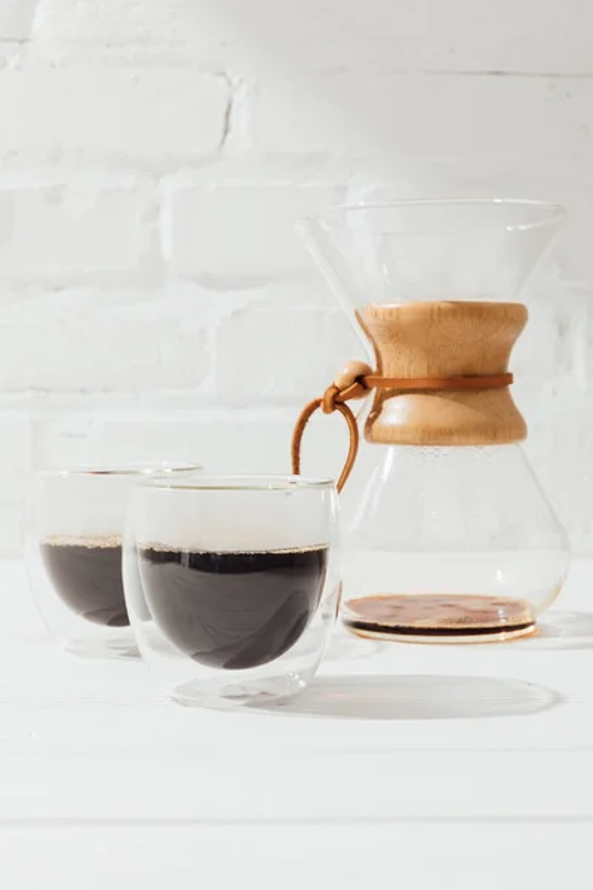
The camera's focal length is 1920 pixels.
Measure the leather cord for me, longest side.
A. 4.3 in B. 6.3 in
A.
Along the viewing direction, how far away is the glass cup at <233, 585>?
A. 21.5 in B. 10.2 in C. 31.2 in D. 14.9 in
C.
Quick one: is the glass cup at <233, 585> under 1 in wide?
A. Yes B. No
B.
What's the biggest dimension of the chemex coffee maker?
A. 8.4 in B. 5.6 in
A.
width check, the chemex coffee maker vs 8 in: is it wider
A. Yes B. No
B.
